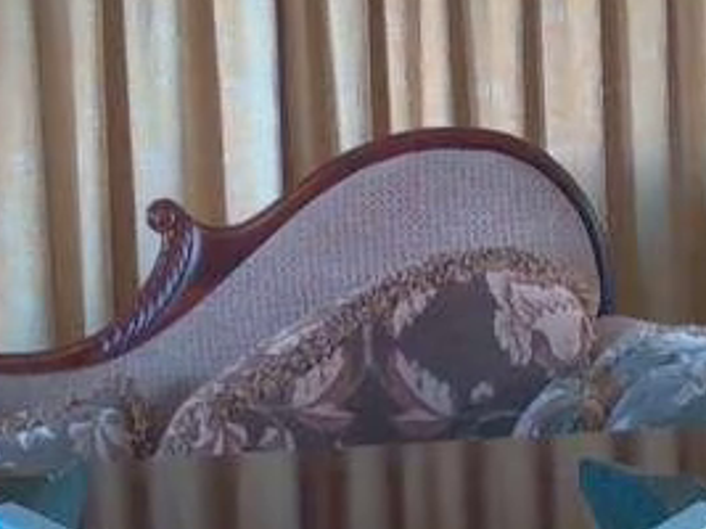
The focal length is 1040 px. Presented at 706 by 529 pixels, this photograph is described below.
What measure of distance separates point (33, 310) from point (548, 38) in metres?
1.369

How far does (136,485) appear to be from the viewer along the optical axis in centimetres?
62.0

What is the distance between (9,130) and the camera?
2309 mm

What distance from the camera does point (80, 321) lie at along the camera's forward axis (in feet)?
7.717

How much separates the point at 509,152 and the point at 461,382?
49.8cm

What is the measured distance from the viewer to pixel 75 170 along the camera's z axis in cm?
233.6

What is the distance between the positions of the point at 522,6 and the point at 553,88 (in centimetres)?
20.9

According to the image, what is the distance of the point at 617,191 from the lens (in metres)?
2.525

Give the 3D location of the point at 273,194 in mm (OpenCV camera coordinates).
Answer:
(-180, -159, 2324)

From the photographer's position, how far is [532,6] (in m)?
2.480

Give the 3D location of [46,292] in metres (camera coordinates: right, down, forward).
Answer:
(-0.703, 0.063, 2.335)

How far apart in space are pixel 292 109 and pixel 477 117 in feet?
1.454

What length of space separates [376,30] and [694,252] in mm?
939

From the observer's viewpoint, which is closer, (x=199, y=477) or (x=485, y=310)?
(x=199, y=477)

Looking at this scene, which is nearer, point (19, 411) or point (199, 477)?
point (199, 477)

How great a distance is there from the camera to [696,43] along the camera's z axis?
2.531 meters

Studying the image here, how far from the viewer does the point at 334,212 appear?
1.865 metres

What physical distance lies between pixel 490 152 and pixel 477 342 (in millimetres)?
430

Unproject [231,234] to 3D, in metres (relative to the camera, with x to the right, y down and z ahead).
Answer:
(-0.225, -0.057, 1.898)

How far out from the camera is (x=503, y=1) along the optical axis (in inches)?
97.35
